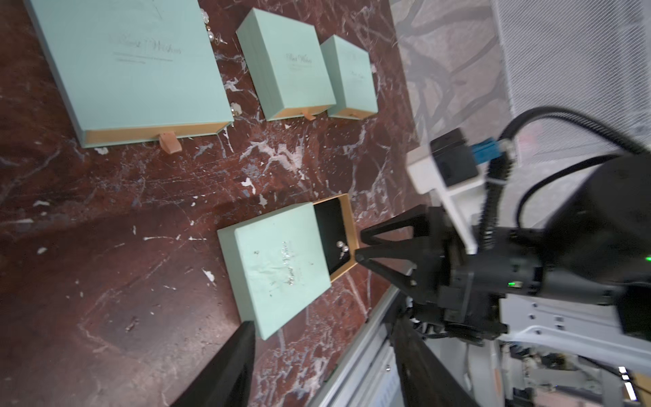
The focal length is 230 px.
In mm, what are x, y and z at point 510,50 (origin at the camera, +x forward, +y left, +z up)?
(500, -410, 315)

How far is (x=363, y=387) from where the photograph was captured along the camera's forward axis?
0.33m

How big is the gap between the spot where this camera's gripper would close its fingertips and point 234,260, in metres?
0.12

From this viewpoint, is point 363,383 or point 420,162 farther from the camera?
point 363,383

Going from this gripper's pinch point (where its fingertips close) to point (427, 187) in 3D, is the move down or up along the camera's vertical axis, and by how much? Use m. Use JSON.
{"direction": "up", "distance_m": 0.062}

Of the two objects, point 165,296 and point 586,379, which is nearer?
point 165,296

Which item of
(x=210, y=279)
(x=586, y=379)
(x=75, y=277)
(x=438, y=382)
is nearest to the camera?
(x=438, y=382)

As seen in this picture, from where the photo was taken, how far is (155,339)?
0.17 meters

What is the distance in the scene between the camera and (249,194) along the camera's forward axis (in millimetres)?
233

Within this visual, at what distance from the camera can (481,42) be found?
1.736 ft

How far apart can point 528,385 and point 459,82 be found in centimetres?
128.2

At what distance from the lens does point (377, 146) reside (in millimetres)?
444

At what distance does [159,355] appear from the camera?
16.6 cm

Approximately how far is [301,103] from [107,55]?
0.16m

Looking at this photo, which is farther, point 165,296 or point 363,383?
point 363,383

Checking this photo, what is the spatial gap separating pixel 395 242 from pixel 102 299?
0.23 metres

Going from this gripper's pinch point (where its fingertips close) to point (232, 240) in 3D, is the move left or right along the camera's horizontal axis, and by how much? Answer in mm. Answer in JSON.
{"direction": "left", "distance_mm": 75}

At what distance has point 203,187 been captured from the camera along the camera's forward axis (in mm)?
201

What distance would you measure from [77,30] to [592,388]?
1.63m

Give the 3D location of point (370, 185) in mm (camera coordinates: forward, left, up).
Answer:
(410, -83, 29)

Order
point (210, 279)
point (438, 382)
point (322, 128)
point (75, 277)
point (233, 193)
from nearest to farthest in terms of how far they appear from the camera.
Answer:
point (438, 382) → point (75, 277) → point (210, 279) → point (233, 193) → point (322, 128)

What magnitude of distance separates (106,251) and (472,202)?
273 millimetres

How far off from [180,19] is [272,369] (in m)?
0.30

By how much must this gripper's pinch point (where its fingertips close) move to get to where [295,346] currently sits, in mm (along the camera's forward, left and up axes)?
(160, 32, -100)

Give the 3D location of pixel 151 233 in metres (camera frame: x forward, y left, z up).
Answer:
(0.170, 0.129, -0.021)

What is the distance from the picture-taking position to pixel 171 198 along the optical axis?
0.18 metres

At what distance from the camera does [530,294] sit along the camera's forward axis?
7.70 inches
